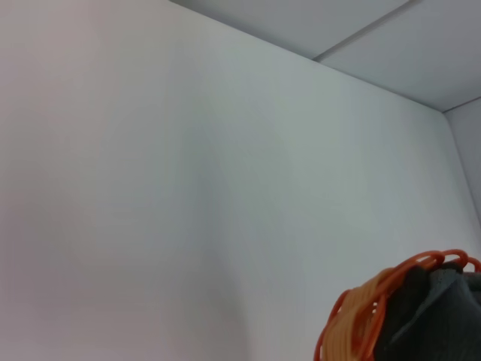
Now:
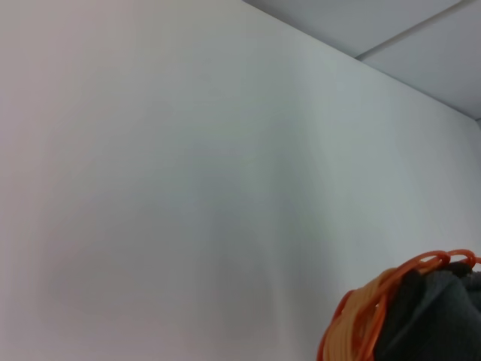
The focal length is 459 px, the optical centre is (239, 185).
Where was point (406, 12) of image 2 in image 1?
[358, 12]
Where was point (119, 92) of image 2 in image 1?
[48, 115]
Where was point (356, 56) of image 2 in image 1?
[313, 58]
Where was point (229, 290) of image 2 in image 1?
[178, 314]
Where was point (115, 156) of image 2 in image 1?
[44, 183]
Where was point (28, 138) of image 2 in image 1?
out of view
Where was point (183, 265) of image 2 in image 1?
[125, 293]
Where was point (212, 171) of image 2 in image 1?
[156, 190]
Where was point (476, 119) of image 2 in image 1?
[445, 112]
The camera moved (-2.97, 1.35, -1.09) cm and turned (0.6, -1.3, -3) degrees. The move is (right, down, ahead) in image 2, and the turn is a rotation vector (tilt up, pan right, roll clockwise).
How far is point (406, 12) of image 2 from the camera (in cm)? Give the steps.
Match in image 1: (358, 12)
Lens distortion: small
Corrected for the turn = (358, 12) rotated by (-0.6, 1.3, 3) degrees = (378, 23)
Disparity in x = 378 - 406 = -28 px
Pixels from centre = 378 - 239 = 139 px
Depth = (focal length * move right - pixels from centre * move ahead) / disparity = (459 * (-2.97) - 139 * (-1.09)) / (-28) = (-1363.23 - (-151.51)) / (-28) = -1211.72 / (-28) = 43.3 cm
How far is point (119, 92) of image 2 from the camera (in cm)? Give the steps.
Match in image 1: (48, 115)
Lens distortion: small
Corrected for the turn = (48, 115) rotated by (-0.6, 1.3, 3) degrees = (64, 111)
Disparity in x = 64 - 119 = -55 px
Pixels from centre = 64 - 239 = -175 px
Depth = (focal length * move right - pixels from centre * move ahead) / disparity = (459 * (-2.97) - (-175) * (-1.09)) / (-55) = (-1363.23 - 190.75) / (-55) = -1553.98 / (-55) = 28.3 cm
